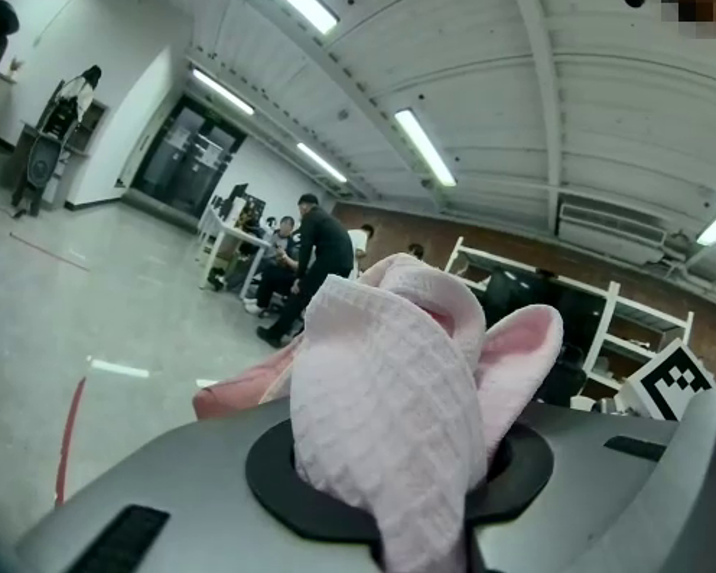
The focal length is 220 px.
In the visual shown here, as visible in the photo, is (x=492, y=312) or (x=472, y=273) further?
(x=472, y=273)

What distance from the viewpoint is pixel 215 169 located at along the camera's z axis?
405.5 centimetres

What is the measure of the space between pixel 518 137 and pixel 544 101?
0.71 m

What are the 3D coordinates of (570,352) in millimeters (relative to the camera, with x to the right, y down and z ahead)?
(1615, 550, 1184)

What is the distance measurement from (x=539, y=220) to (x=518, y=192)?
657 millimetres

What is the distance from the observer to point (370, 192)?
4830 millimetres

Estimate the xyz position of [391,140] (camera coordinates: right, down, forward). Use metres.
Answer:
(0.417, -2.012, 2.617)

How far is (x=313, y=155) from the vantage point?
3.90m

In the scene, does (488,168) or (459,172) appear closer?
(488,168)

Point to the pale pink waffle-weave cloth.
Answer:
(387,397)

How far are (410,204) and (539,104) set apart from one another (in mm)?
3259

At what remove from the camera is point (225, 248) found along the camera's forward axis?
3002 mm

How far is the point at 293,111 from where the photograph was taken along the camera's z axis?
3.14m

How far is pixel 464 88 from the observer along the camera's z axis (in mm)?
1416

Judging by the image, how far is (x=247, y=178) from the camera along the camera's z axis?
13.791 feet

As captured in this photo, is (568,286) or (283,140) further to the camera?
(283,140)

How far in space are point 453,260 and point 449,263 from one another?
0.11 metres

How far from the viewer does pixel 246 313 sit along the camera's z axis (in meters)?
2.28
